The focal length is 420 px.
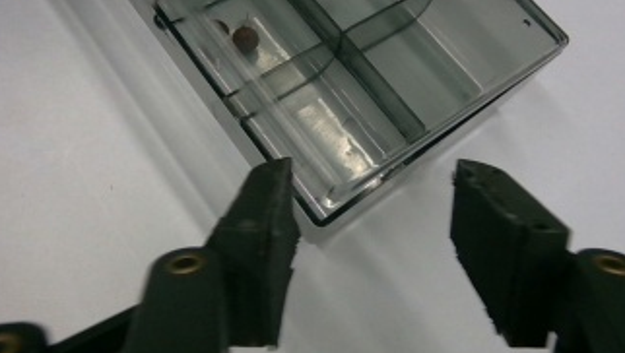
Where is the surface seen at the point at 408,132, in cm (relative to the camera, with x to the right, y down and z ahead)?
(4.2, -1.9, 18.3)

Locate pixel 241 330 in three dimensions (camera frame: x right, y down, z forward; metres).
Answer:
(-0.012, 0.027, 0.074)

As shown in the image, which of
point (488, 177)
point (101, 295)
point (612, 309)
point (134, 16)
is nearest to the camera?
point (612, 309)

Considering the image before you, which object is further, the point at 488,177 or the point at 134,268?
the point at 134,268

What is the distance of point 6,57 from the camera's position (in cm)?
18.3

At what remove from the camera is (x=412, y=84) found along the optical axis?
0.199 metres

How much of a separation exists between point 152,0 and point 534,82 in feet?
0.591

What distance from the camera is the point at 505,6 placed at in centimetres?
16.9

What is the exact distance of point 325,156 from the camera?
0.182 m

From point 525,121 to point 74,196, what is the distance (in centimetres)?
20.0

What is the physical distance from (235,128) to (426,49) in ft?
0.373

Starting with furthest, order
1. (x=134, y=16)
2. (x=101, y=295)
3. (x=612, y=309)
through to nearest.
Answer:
(x=134, y=16)
(x=101, y=295)
(x=612, y=309)

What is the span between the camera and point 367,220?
0.573 ft

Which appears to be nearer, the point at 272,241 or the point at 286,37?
the point at 272,241

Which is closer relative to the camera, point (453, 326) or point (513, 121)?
point (453, 326)

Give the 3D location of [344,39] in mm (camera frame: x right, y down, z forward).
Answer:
(14, -58, 176)

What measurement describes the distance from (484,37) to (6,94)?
207mm

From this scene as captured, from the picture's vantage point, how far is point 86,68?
18.5 centimetres

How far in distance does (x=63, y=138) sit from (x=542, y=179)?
8.18 inches

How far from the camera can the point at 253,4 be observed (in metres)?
0.203

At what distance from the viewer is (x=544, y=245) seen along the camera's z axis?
68 millimetres

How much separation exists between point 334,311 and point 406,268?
0.111 ft

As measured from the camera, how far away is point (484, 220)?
8.1cm
